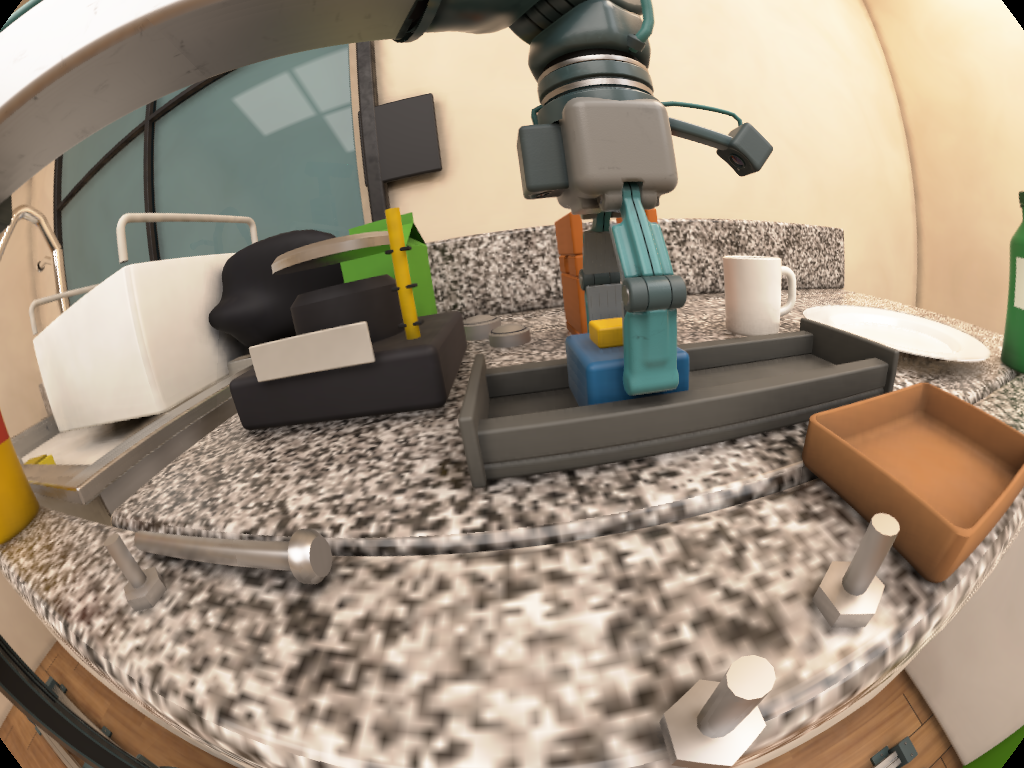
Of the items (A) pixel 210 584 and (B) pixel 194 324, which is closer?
(A) pixel 210 584

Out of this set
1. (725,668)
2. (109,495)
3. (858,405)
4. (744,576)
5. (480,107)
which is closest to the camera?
(725,668)

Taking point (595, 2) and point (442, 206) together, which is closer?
point (595, 2)

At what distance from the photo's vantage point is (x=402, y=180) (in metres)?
0.745

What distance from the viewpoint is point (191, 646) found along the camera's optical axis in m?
0.078

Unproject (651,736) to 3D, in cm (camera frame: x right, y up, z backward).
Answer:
(3.3, -8.4, -5.7)

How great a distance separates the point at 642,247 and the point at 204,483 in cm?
30.6

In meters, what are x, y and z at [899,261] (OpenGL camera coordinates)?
(1.421, 0.449, -0.791)

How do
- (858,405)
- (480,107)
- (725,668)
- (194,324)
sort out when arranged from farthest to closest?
(480,107)
(194,324)
(858,405)
(725,668)

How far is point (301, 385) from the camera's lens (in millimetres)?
264

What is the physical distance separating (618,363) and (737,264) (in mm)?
267

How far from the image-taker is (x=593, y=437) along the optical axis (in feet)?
0.561

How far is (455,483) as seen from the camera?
18.0cm

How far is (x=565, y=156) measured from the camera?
0.159 m

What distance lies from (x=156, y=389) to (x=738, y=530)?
2.199 ft

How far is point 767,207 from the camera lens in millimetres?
765

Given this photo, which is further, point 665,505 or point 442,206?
point 442,206

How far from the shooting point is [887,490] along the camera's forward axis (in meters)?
0.084

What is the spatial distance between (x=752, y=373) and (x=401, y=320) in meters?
0.298

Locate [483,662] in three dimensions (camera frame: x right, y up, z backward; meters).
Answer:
(-0.008, -0.080, -0.087)

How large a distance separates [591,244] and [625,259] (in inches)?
2.78

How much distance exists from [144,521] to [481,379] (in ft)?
0.836

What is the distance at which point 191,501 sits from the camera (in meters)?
0.174
